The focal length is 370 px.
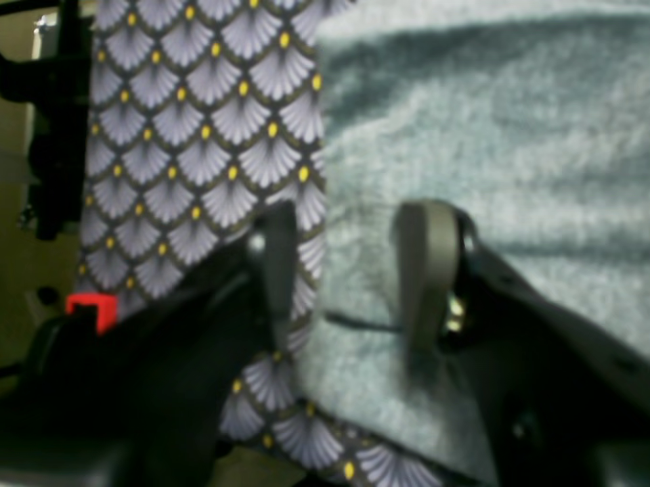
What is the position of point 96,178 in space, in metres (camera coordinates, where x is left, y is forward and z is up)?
(0.128, 0.216, 0.036)

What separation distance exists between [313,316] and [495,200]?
84mm

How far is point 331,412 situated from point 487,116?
0.403ft

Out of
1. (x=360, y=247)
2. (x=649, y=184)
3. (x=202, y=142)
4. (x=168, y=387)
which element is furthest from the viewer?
(x=202, y=142)

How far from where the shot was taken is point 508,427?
2.94 inches

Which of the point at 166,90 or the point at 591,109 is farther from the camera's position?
the point at 166,90

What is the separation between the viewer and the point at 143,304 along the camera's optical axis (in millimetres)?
200

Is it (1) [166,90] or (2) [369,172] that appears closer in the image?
(2) [369,172]

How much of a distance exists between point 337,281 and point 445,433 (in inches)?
2.67

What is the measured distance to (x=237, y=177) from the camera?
6.92 inches

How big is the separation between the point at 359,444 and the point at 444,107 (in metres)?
0.131

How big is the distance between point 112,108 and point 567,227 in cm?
23.0

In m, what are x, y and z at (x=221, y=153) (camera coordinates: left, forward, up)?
(0.049, 0.181, 0.043)

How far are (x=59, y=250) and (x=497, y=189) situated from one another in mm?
1604

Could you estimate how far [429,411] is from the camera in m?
0.129

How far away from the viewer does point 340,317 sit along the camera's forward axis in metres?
0.145

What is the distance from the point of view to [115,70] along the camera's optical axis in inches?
8.38

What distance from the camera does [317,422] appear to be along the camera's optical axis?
0.508 ft

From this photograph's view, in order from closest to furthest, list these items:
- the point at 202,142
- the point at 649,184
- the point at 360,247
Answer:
1. the point at 649,184
2. the point at 360,247
3. the point at 202,142

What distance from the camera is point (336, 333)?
0.147 m

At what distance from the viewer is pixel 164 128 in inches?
7.74

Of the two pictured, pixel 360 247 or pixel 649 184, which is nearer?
pixel 649 184

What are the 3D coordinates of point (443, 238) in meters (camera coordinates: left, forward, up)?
(-0.028, 0.084, 0.001)
